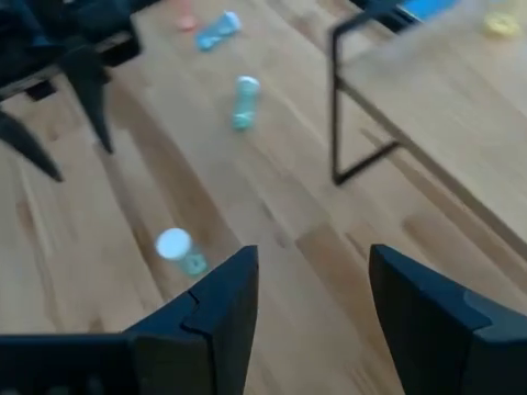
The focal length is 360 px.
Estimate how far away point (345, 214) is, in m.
0.35
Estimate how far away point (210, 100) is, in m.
0.45
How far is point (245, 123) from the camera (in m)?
0.42
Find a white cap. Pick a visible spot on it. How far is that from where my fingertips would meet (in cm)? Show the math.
Where the fingertips would meet: pixel (321, 258), depth: about 10.9 cm
White cap: pixel (172, 245), depth: about 28.9 cm
Ahead = object depth - fingertip depth = 28.9 - 10.9 = 18.0 cm
Right of the fingertips: about -10.3 cm
Down from the fingertips: about 2.0 cm
Distance = sqrt(ahead^2 + right^2 + down^2) = sqrt(18.0^2 + (-10.3)^2 + 2.0^2) = 20.8 cm
